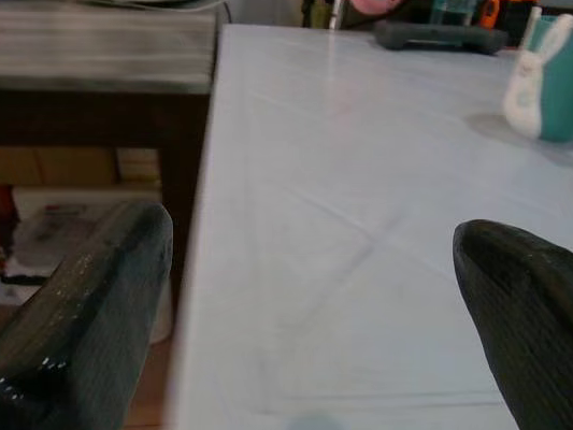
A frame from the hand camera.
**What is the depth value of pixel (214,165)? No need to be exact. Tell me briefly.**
Pixel (214,165) is at a depth of 0.29 m.

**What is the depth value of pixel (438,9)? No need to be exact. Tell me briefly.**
Pixel (438,9) is at a depth of 0.73 m.

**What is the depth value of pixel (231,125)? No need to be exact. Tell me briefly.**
Pixel (231,125) is at a depth of 0.35 m.

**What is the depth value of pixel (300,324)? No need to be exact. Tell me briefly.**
Pixel (300,324) is at a depth of 0.17 m.

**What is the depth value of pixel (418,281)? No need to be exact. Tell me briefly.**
Pixel (418,281) is at a depth of 0.20 m.

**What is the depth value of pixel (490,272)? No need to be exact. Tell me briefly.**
Pixel (490,272) is at a depth of 0.09 m.

